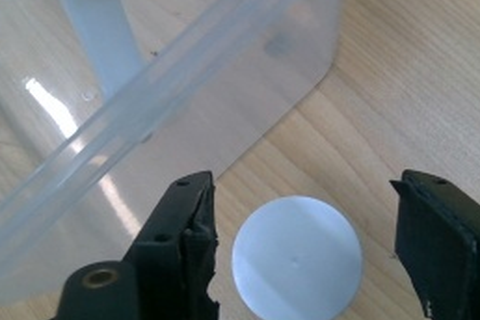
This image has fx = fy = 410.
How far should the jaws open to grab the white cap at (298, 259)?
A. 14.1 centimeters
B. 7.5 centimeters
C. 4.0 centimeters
C. 4.0 centimeters
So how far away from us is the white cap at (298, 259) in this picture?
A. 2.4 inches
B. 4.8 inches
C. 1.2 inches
B. 4.8 inches
